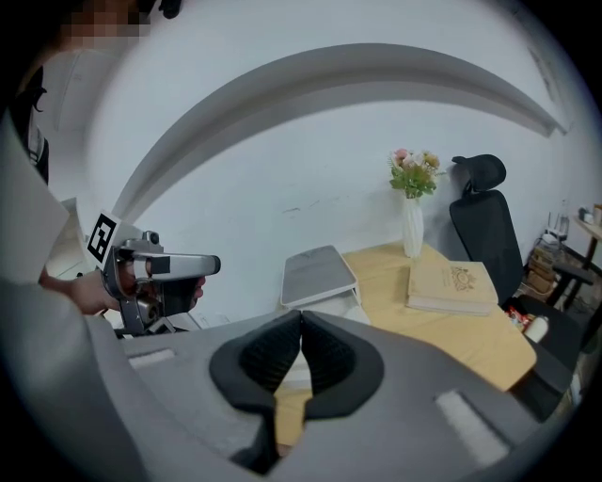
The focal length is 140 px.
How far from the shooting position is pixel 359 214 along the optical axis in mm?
573

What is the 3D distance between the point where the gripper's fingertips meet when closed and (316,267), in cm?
34.8

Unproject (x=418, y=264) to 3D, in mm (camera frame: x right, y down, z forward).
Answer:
(351, 73, 356)

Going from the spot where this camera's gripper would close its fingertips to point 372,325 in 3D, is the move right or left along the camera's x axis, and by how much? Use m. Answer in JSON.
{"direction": "right", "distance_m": 0.181}

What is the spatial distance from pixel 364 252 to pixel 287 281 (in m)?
0.371

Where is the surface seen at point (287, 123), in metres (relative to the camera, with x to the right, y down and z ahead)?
(-0.056, -0.461, 0.473)

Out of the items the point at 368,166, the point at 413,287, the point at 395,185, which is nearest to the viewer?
the point at 413,287

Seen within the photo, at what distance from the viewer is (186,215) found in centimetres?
66.0

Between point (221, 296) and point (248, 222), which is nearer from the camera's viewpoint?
point (248, 222)

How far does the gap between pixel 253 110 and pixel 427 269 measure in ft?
2.783

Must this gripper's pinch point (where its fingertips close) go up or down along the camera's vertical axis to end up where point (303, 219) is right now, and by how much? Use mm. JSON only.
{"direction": "up", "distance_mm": 139}

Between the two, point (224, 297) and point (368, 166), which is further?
point (224, 297)

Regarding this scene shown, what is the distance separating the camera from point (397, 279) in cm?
39.5

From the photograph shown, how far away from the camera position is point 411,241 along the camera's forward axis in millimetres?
433

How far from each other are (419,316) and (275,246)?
598mm

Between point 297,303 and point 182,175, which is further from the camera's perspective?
point 182,175

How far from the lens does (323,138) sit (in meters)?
0.484

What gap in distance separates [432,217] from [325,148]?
0.585 m

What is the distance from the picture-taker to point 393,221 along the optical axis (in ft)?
1.855

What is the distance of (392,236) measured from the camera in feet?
1.935

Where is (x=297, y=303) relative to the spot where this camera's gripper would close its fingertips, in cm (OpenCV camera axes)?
(-0.2, 10.7, 23.2)

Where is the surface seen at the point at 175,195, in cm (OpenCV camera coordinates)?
(-70.6, -24.9, 62.5)

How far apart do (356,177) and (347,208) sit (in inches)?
5.16

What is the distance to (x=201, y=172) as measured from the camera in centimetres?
57.1

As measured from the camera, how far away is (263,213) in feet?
2.020

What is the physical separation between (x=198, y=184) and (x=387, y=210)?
0.898 metres

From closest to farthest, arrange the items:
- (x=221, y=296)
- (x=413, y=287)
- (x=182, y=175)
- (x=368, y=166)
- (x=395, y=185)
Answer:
(x=413, y=287) → (x=395, y=185) → (x=368, y=166) → (x=182, y=175) → (x=221, y=296)
